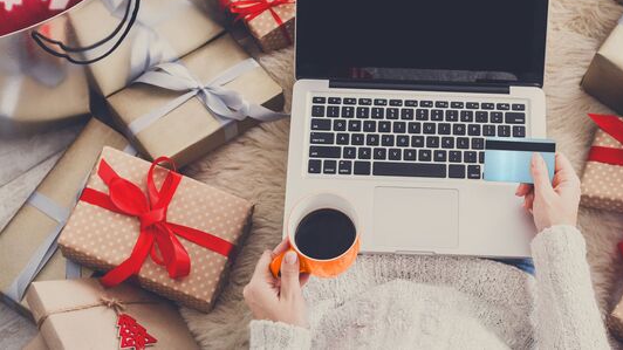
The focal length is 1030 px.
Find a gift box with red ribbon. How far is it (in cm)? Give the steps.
Location: (155, 230)
Edge pixels: (77, 204), (232, 255)
Size in pixels = sqrt((232 - 77)^2 + (255 - 204)^2) = 163 px
Real size ≈ 20.5 cm
Depth = focal length * real size / size in pixels = 1030 * 20.5 / 163 = 129.5 cm
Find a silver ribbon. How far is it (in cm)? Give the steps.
Location: (205, 94)
Edge pixels: (134, 81), (289, 115)
Size in pixels = sqrt((289 - 134)^2 + (115 - 81)^2) = 159 px
Real size ≈ 21.0 cm
Depth = focal length * real size / size in pixels = 1030 * 21.0 / 159 = 136.0 cm
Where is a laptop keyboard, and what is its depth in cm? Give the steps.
Location: (406, 136)
Edge pixels: (310, 138), (526, 131)
Size in pixels = sqrt((526 - 310)^2 + (138 - 131)^2) = 216 px
Real size ≈ 27.3 cm
Depth = focal length * real size / size in pixels = 1030 * 27.3 / 216 = 130.2 cm
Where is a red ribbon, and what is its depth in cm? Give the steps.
Location: (150, 224)
Edge pixels: (98, 167), (190, 270)
Size in pixels = sqrt((190 - 98)^2 + (270 - 167)^2) = 138 px
Real size ≈ 17.2 cm
Depth = focal length * real size / size in pixels = 1030 * 17.2 / 138 = 128.4 cm
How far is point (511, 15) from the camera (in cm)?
127.6
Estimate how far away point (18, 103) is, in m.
1.332
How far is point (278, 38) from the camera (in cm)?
145.7
